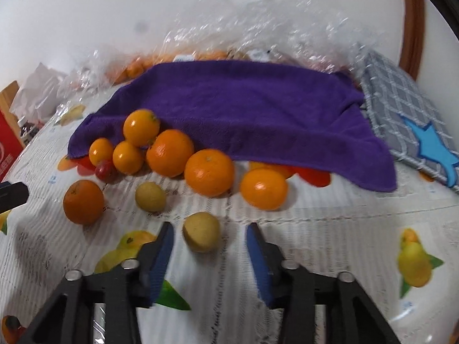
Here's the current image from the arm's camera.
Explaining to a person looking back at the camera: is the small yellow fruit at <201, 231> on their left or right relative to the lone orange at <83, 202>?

left

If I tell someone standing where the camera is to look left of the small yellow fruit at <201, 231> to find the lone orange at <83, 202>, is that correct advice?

yes

